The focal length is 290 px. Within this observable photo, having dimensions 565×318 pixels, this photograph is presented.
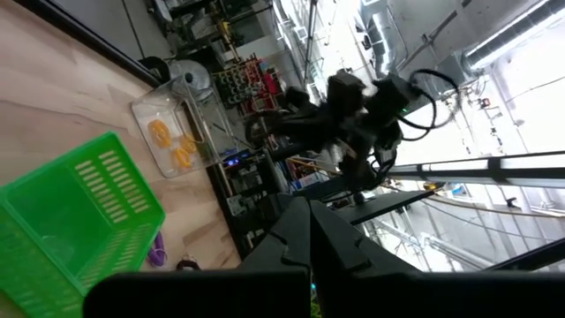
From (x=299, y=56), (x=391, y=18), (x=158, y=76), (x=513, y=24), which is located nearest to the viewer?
(x=158, y=76)

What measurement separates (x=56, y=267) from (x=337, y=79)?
38.0 centimetres

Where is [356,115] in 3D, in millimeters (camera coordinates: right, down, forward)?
(102, -66, 408)

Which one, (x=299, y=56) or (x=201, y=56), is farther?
(x=299, y=56)

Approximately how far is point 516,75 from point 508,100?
219mm

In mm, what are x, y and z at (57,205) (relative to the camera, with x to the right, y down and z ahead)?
(-227, 44, 283)

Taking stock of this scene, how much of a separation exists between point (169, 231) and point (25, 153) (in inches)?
9.76

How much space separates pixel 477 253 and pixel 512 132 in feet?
5.44

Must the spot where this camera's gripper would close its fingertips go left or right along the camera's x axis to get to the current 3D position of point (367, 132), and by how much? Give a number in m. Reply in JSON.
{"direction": "right", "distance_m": 0.107}

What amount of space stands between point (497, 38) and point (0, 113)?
8.679 ft

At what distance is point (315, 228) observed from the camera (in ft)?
0.27

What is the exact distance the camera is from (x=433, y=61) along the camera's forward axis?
2983 mm

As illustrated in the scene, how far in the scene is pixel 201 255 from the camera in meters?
0.57

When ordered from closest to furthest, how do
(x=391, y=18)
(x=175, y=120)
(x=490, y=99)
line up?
(x=175, y=120) < (x=490, y=99) < (x=391, y=18)

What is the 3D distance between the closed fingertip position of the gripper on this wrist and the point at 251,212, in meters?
0.77

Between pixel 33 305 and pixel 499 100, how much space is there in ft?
10.48

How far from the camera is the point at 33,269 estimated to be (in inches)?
7.58

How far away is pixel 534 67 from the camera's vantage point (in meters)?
2.18

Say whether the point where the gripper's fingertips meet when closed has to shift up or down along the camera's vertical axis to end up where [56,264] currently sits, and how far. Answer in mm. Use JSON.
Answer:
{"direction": "down", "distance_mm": 51}

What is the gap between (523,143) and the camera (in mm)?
2423

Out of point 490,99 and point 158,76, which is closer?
point 158,76

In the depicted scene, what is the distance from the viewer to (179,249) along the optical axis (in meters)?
0.49

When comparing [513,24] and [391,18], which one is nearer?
[513,24]

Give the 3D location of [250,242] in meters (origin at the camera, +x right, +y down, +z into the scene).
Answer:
(-0.104, 0.242, 0.858)

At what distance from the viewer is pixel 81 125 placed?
38.6 centimetres

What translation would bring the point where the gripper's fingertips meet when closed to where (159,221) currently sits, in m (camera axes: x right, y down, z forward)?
(-0.154, 0.049, 0.217)

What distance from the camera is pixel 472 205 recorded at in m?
3.25
